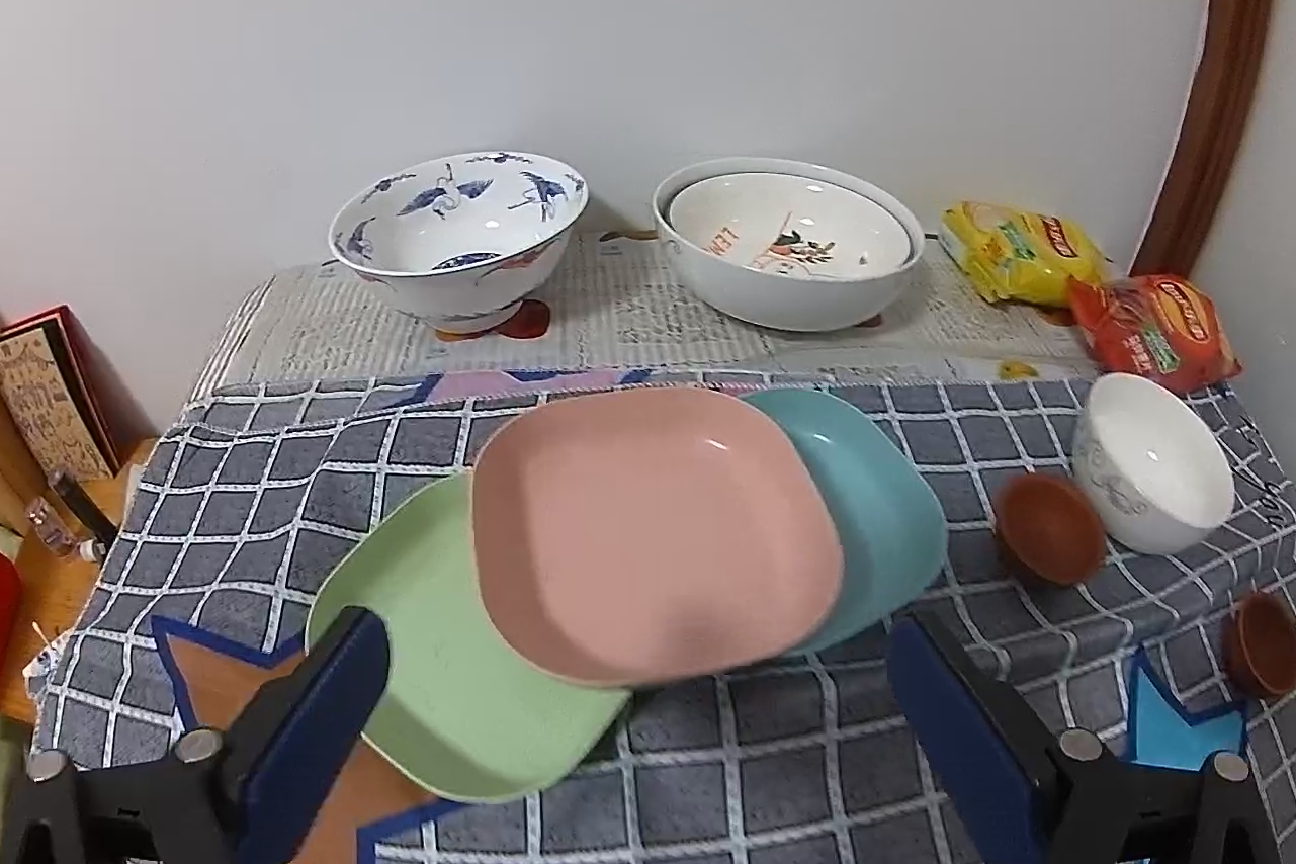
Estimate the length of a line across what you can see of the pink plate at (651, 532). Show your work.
Actual size ≈ 14.4 cm
Edge pixels: (475, 561), (824, 507)
Size in pixels = √((824 - 475)² + (561 - 507)²) = 353 px
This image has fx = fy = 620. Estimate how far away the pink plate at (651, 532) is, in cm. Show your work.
Distance from the camera = focal length · actual size / size in pixels = 620 · 14.4 / 353 = 25.3 cm
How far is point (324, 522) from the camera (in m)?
0.293
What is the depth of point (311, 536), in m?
0.285
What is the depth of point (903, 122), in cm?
47.0
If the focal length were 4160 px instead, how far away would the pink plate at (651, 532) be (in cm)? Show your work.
Distance from the camera = focal length · actual size / size in pixels = 4160 · 14.4 / 353 = 169.7 cm
